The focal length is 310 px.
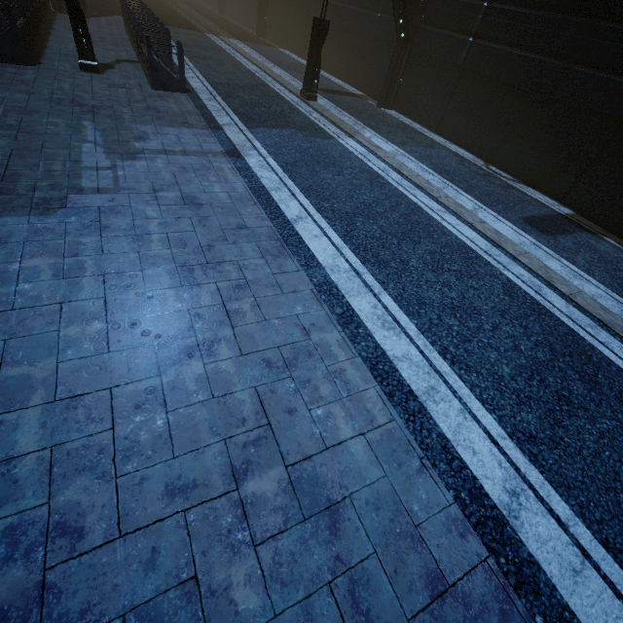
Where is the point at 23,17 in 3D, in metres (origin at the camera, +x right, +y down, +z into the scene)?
(-8.82, -9.02, 9.55)

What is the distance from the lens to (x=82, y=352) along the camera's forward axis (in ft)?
10.1

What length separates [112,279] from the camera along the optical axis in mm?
3822

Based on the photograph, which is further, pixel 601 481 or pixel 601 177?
pixel 601 177

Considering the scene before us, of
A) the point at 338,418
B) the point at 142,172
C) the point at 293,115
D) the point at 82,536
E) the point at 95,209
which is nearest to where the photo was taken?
the point at 82,536

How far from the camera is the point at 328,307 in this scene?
14.0ft

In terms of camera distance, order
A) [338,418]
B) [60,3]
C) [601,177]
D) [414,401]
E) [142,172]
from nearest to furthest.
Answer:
[338,418]
[414,401]
[142,172]
[601,177]
[60,3]

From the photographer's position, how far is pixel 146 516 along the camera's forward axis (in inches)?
89.8

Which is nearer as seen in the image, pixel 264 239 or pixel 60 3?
pixel 264 239

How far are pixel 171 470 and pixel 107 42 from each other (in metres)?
17.7

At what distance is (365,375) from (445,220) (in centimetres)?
512

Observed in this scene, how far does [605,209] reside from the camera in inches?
351

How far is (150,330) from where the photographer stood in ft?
11.2

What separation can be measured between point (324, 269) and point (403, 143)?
28.7 ft

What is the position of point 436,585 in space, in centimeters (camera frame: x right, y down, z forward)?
(94, 206, 234)

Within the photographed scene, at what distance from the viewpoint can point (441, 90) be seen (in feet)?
41.8

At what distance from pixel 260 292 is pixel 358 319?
1376 mm

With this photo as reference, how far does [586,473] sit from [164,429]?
4.26m

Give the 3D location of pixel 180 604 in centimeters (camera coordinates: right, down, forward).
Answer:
(-84, 188, 200)

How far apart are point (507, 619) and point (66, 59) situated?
51.9 feet

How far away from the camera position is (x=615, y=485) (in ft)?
10.6

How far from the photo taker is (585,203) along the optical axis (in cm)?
930

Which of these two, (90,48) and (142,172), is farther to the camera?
(90,48)
